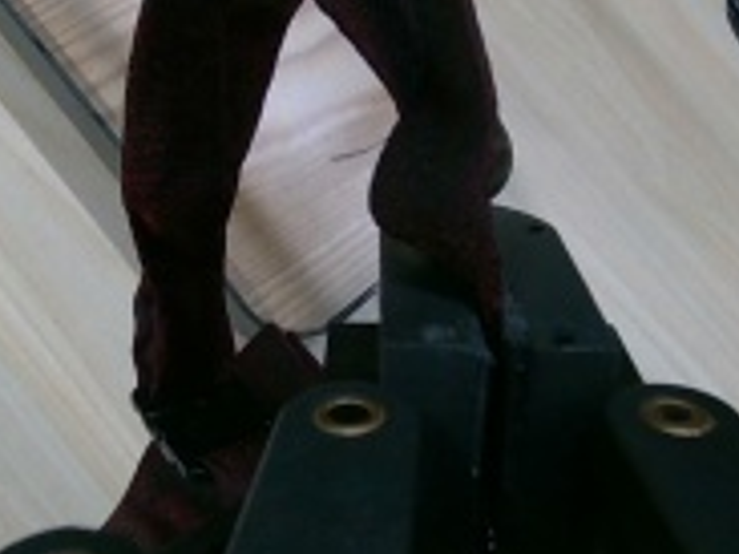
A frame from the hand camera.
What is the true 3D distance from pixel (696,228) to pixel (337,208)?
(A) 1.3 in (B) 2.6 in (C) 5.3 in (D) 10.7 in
C

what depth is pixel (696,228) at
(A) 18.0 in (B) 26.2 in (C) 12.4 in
C

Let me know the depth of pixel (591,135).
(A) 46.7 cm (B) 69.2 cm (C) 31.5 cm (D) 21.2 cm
C

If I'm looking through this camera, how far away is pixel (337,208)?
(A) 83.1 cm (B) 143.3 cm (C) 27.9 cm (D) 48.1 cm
C

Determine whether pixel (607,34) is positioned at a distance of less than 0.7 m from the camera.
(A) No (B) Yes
B

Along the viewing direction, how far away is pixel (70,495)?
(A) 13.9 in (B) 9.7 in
B

